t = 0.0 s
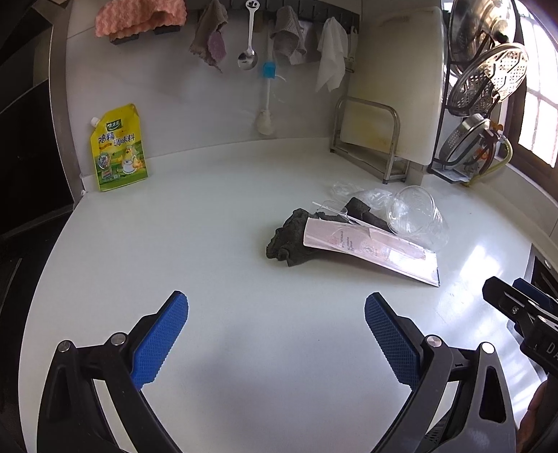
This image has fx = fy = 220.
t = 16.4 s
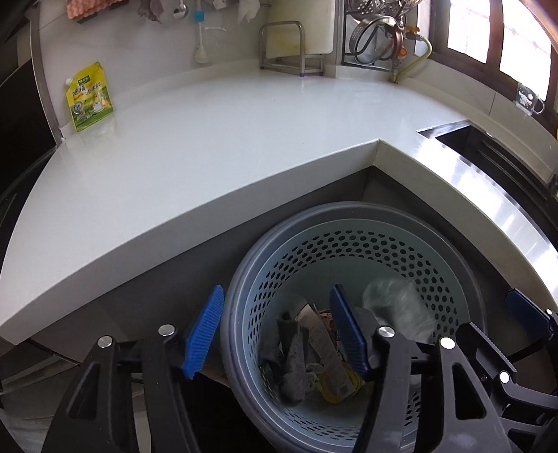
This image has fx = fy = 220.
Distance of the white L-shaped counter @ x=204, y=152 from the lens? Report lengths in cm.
Its depth is about 19.6 cm.
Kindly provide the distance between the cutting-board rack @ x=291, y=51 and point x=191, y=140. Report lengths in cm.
Somewhere around 47.8 cm.
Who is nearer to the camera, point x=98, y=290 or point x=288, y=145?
I'd say point x=98, y=290.
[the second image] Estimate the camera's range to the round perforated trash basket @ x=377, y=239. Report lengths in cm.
Estimated at 26.4 cm.
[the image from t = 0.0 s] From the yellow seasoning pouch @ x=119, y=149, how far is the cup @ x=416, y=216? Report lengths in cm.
Straight line: 54.6 cm.
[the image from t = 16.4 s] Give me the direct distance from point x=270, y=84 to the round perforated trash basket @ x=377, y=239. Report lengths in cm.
Close to 38.9 cm.
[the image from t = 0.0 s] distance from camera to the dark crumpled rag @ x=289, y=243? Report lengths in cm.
Around 23.6 cm.
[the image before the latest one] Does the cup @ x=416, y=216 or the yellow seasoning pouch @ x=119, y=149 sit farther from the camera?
My answer is the yellow seasoning pouch.
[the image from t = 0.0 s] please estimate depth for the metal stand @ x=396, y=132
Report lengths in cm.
I'd estimate 37.0 cm.
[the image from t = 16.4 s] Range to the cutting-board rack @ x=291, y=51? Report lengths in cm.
It's 46.8 cm away.
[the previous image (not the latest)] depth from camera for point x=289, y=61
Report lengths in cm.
It's about 41.5 cm away.
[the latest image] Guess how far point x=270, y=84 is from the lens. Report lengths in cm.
41.4 cm or so.
